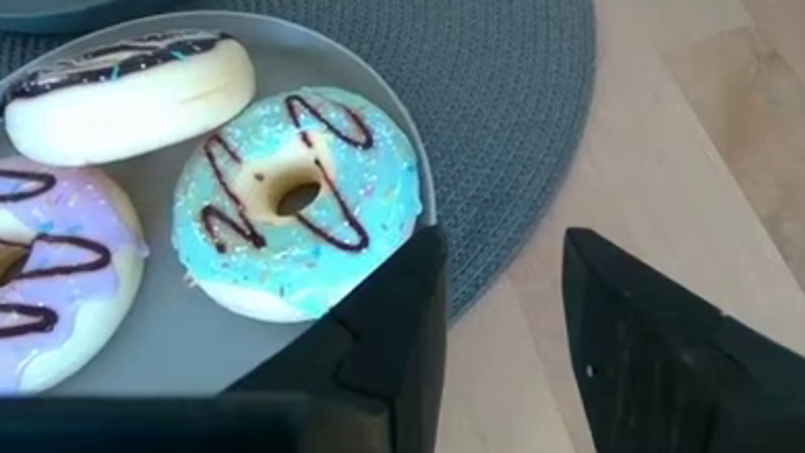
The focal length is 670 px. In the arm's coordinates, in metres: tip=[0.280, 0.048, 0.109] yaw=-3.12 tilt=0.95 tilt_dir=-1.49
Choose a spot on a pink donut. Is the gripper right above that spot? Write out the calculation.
Pink donut: at (7, 272)
Going straight down, the gripper lands at: (520, 429)
Error right in the picture ≈ -0.169 m
Error up in the picture ≈ 0.046 m
Picture right, in the arm's axes = (cos(yaw), sin(yaw)) = (cos(-3.12), sin(-3.12)) = (-1.000, -0.022)
Picture up, in the arm's axes = (-sin(yaw), cos(yaw)) = (0.022, -1.000)
Move = error right * picture right + error up * picture up = -0.169 * (-1.000, -0.022) + 0.046 * (0.022, -1.000) = (0.170, -0.042) m
Target = tip + move = (0.280, 0.048) + (0.170, -0.042) = (0.450, 0.006) m
Distance to move = sqrt(0.170^2 + (-0.042)^2) = 0.175 m
Lined up (within 0.02 m)? 0.175 >= 0.02, so no
